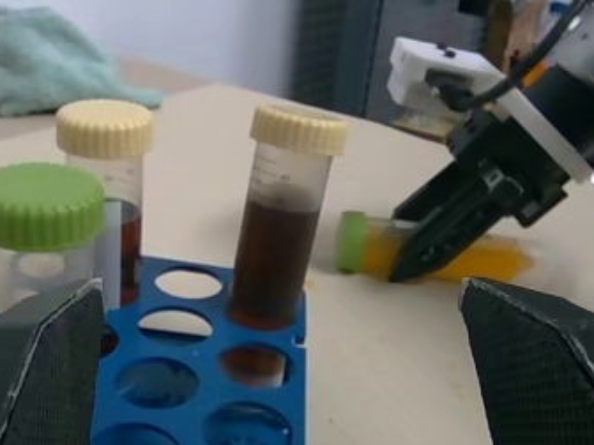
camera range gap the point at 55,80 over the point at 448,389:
0.288 m
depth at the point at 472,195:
0.379 m
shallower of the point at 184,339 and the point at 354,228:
The point at 184,339
